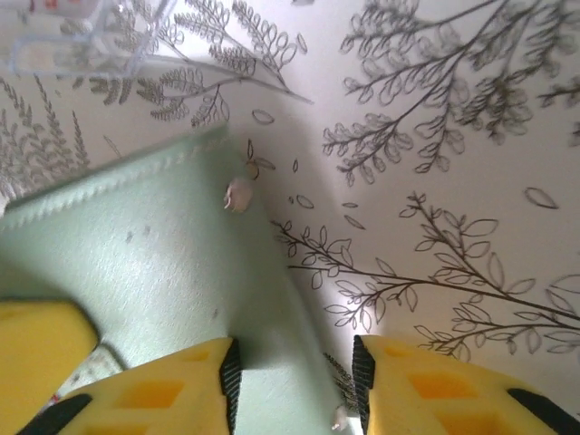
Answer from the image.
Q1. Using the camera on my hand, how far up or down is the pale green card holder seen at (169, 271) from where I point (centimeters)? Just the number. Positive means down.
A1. -2.1

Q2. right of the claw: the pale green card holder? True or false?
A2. False.

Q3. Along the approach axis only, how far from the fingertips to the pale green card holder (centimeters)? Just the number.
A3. 0.7

